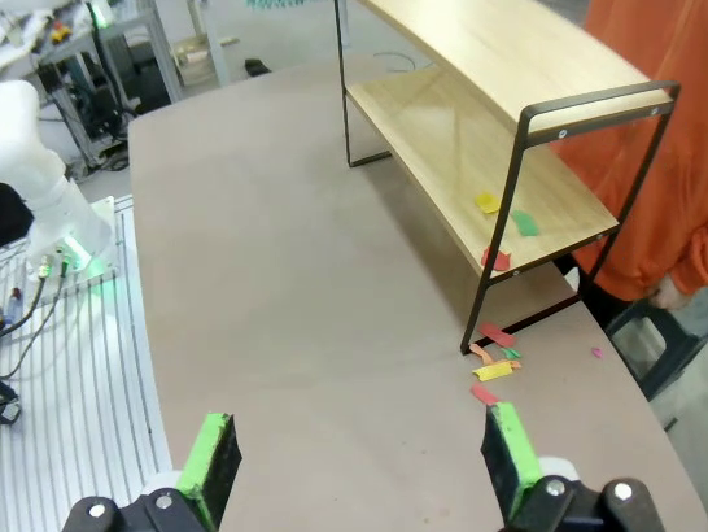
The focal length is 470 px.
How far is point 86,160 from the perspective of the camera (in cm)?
217.6

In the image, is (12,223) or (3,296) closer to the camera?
(3,296)

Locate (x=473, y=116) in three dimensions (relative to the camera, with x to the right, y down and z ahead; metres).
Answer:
(0.172, -0.213, 0.630)

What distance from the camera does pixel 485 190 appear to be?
0.539 m

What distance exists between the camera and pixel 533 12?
0.458 meters

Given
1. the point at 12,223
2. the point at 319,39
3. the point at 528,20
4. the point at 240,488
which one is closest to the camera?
the point at 528,20

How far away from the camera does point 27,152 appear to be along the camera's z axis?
646 millimetres

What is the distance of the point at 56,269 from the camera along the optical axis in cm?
83.5

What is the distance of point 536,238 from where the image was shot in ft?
1.611

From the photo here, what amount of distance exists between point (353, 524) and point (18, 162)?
0.757m

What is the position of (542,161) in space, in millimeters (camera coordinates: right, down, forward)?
(246, -136, 566)

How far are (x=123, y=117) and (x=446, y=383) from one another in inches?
86.88

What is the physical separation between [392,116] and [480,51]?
0.247m

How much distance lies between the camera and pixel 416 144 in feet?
1.947

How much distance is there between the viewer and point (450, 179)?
550 mm

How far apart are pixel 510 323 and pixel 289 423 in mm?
319

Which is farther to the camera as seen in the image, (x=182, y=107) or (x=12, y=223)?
(x=12, y=223)

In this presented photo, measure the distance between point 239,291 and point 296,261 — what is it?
96 mm

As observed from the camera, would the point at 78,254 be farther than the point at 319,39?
No

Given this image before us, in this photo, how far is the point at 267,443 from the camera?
0.529 metres

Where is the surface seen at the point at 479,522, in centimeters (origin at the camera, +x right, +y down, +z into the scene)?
(14.4, 28.5, 45.8)

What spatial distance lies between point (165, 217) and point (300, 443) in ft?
1.527

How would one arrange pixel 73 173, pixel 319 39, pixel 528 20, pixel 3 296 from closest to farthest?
1. pixel 528 20
2. pixel 3 296
3. pixel 73 173
4. pixel 319 39
